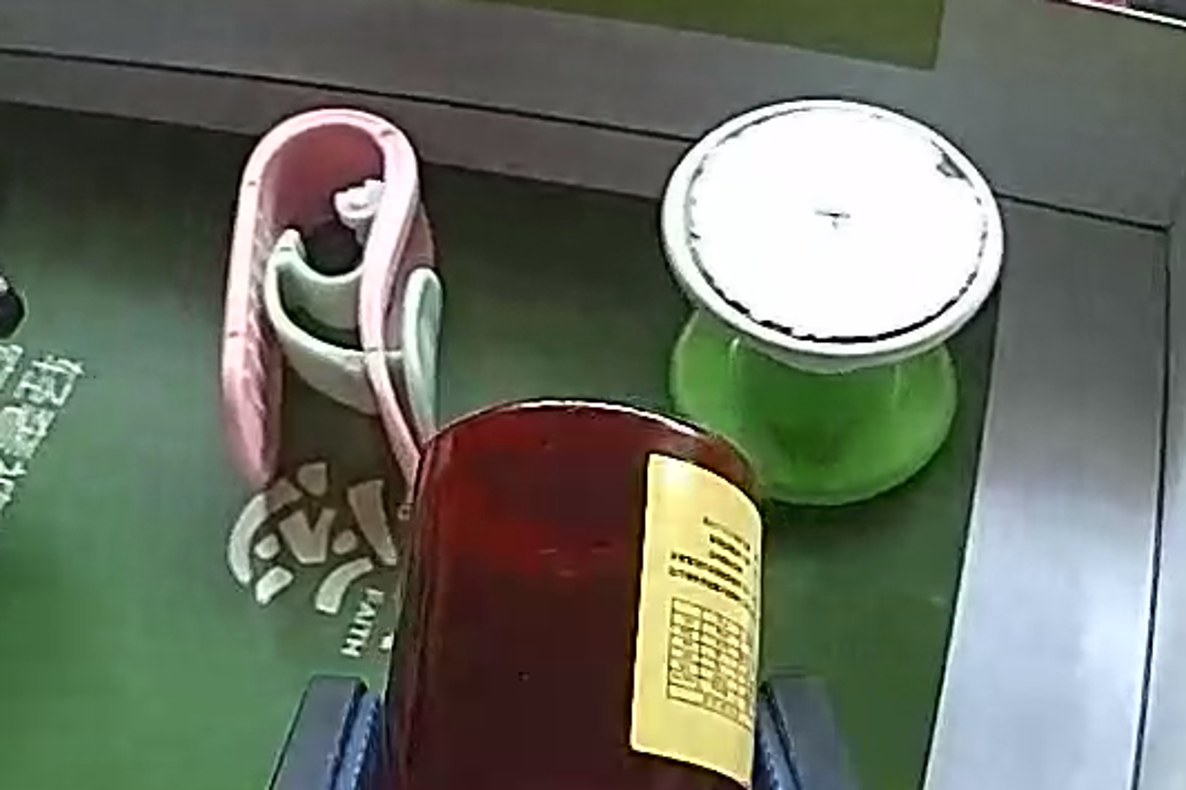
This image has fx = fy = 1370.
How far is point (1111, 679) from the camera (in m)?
0.136
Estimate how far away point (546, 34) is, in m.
0.175
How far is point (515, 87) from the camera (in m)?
0.182
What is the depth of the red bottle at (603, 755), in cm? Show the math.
Real size ≈ 3.0 cm
Edges: (378, 740), (753, 765)
Apparent size = √((753 - 378)² + (765 - 740)²) = 376 px
Distance = focal length · real size / apparent size = 1370 · 3.0 / 376 = 10.9 cm
